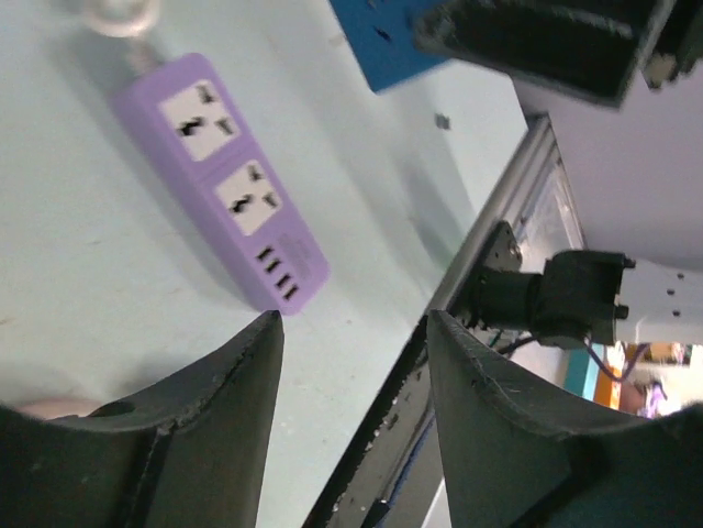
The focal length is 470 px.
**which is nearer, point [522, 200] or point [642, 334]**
The nearer one is point [642, 334].

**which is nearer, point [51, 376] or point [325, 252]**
The nearer one is point [51, 376].

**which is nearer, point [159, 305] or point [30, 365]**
The nearer one is point [30, 365].

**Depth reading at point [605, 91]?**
It's about 0.160 metres away.

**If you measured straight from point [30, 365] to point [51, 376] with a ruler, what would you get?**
Somewhere around 0.011 metres.

